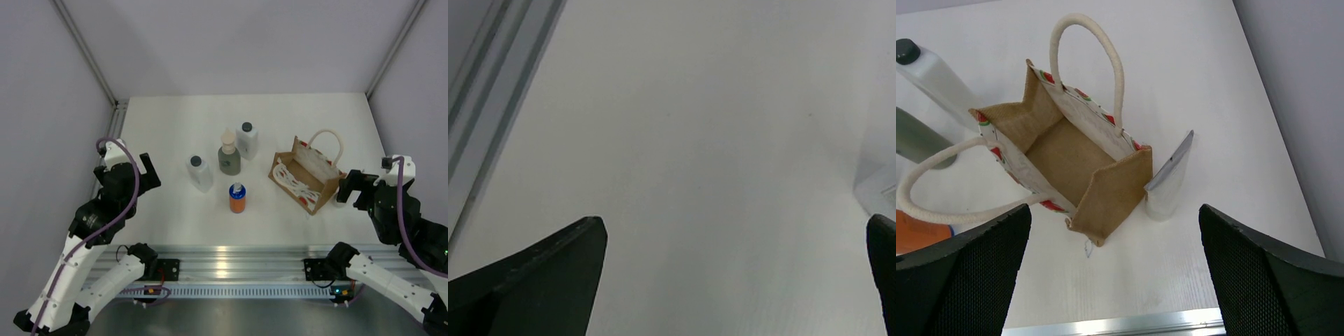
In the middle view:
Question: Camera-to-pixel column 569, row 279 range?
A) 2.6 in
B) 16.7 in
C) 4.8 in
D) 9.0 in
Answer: C

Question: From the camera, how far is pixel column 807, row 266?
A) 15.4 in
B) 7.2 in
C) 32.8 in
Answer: A

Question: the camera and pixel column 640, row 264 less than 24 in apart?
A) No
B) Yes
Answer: B

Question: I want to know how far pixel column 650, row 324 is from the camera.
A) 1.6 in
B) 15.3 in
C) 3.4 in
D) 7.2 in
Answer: B

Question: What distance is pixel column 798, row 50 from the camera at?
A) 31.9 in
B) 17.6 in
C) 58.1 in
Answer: B

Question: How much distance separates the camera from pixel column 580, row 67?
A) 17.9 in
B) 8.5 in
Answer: A

